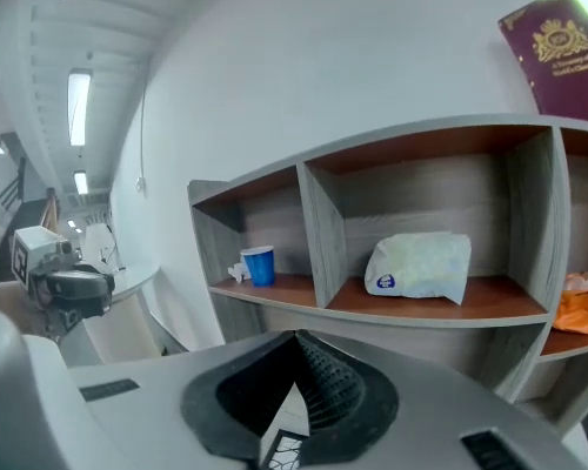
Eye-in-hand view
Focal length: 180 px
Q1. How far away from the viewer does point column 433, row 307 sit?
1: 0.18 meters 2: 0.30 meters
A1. 1

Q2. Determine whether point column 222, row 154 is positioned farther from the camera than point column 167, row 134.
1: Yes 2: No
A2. 2

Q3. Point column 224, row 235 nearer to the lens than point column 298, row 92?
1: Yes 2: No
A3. 2

